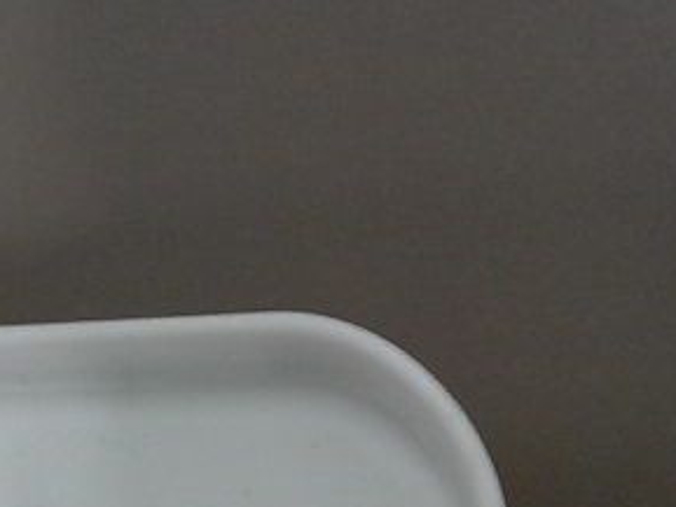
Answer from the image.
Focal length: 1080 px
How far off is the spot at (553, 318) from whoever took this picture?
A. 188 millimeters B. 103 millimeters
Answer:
A.
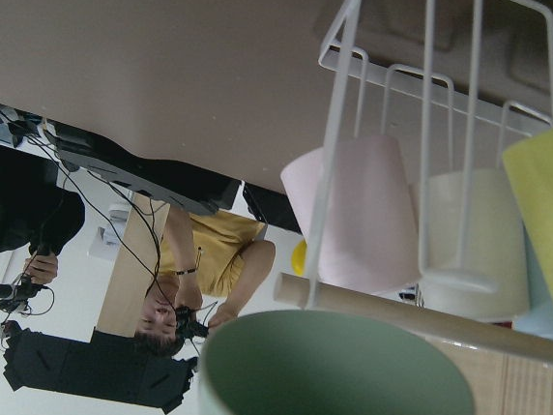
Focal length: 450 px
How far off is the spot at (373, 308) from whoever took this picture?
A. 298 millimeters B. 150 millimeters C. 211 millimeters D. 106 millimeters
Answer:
C.
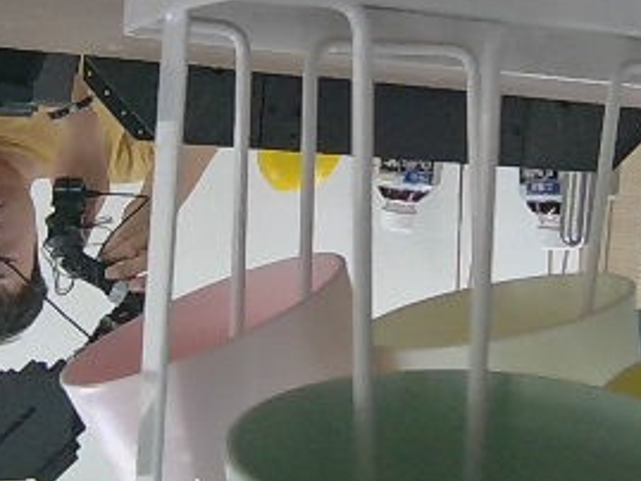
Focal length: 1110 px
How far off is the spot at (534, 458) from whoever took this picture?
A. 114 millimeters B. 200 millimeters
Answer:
B.
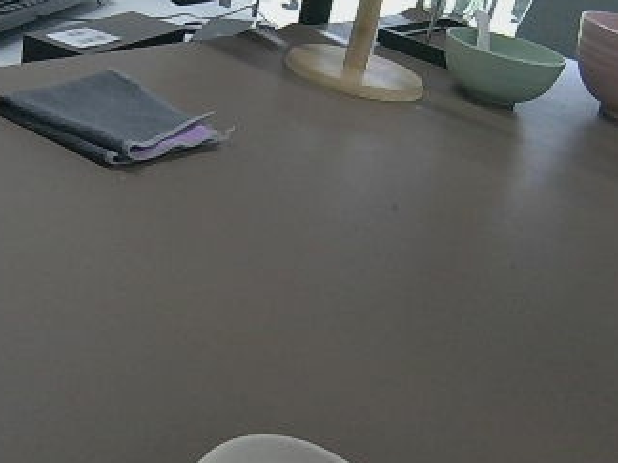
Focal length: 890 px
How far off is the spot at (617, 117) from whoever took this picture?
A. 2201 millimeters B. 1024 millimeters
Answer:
B.
